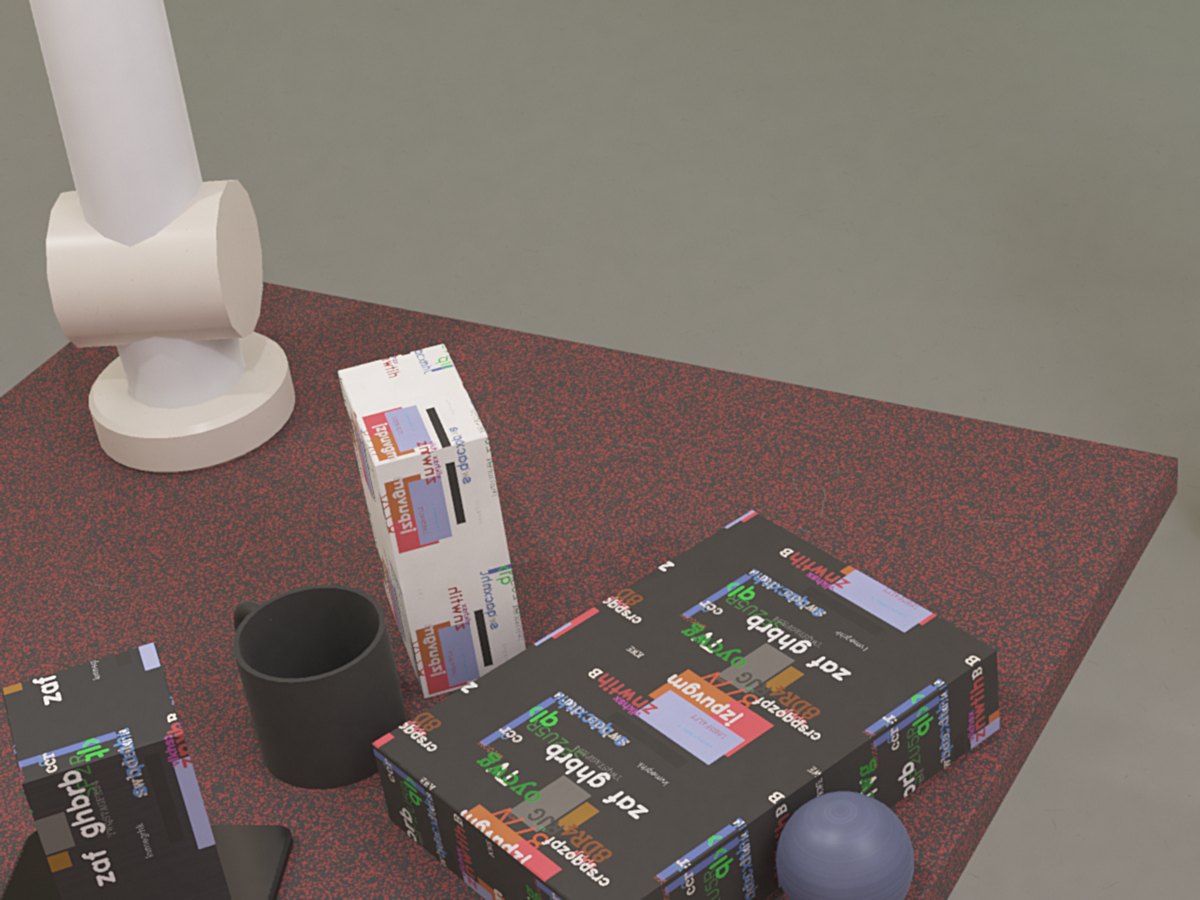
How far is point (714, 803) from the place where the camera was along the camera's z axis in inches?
45.32

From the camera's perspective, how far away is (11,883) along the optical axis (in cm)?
123.5

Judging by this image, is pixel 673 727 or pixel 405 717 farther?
pixel 405 717

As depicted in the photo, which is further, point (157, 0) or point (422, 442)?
point (157, 0)

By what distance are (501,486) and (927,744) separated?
38.9 cm

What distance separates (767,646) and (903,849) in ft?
0.531

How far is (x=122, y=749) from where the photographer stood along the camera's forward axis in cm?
100.2

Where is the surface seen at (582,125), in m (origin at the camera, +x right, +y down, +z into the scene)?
(-0.026, -0.487, 3.519)

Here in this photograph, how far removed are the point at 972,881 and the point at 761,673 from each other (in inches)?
39.16

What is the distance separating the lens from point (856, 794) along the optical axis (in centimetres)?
113.6

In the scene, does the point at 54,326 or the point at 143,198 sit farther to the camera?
the point at 54,326

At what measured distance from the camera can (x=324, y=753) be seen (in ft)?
4.147

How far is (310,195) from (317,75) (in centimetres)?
41.7

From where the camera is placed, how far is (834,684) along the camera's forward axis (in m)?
1.213

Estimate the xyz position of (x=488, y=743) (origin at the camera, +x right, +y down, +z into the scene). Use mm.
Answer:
(-58, 151, 1208)

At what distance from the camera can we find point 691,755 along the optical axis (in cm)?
118.2

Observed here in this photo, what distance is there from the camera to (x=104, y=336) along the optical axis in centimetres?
152.3
